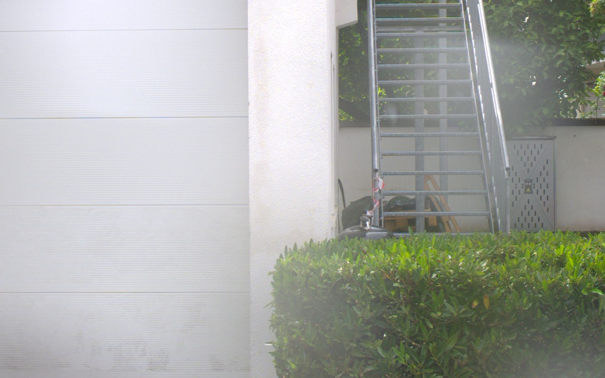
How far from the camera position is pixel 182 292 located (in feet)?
28.2

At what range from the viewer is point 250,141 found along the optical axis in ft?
27.9

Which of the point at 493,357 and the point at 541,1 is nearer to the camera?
the point at 493,357

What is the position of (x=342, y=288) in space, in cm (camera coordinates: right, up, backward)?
(19, -47, -580)

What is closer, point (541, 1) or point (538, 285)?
point (538, 285)

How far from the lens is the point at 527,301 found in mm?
5821

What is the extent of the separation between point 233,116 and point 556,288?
3282mm

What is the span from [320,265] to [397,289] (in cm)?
57

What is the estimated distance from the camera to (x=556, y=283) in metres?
5.88

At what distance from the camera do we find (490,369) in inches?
227

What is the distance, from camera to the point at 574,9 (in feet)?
62.3

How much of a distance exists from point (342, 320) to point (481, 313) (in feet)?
2.17

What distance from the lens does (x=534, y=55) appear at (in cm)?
1827

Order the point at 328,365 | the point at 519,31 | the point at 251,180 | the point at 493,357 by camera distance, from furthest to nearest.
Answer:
the point at 519,31, the point at 251,180, the point at 328,365, the point at 493,357

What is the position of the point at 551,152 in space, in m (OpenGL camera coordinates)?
(3.72, 0.54, -18.32)

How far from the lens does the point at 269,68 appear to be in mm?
7746

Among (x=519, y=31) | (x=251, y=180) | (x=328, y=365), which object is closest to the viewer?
(x=328, y=365)

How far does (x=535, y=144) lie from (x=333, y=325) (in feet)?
42.4

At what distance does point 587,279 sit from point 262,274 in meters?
2.56

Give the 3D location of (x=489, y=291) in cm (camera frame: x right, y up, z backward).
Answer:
(87, -48, -573)

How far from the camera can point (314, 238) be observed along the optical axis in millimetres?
7769

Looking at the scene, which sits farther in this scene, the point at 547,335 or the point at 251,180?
the point at 251,180

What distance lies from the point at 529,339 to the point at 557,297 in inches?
9.3
